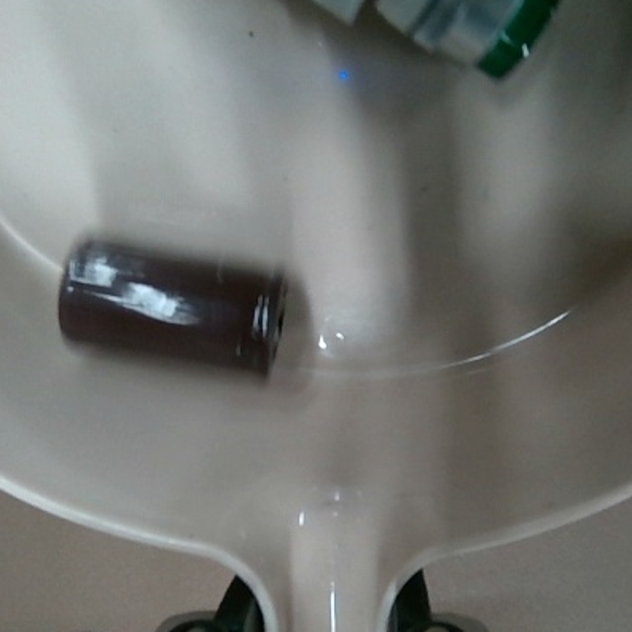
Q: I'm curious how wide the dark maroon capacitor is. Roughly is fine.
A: 3 centimeters.
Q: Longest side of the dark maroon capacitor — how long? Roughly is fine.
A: 6 centimeters.
